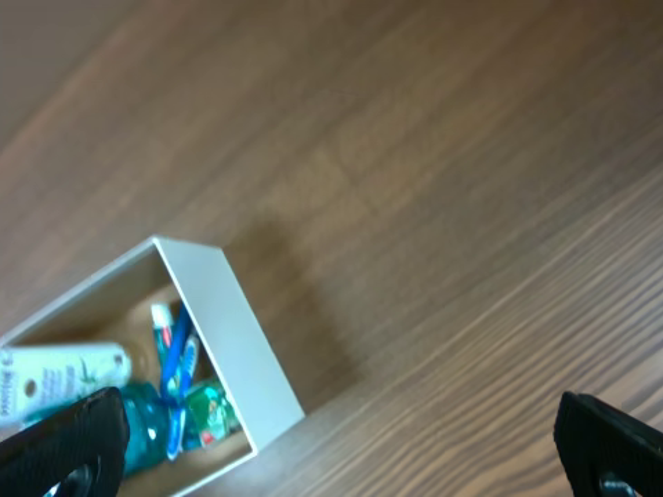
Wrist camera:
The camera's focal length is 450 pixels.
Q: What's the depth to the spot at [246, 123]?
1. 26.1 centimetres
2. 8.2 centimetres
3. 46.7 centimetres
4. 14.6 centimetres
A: 3
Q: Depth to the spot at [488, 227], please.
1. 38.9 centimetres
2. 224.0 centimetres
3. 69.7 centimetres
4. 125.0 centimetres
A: 1
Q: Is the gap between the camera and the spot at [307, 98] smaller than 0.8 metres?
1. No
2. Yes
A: 2
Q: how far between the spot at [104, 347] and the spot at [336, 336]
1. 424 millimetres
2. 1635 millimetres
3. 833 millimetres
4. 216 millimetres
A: 4
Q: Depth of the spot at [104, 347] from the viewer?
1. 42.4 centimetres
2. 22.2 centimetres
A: 1
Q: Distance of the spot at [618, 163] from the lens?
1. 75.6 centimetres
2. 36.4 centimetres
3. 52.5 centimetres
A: 2
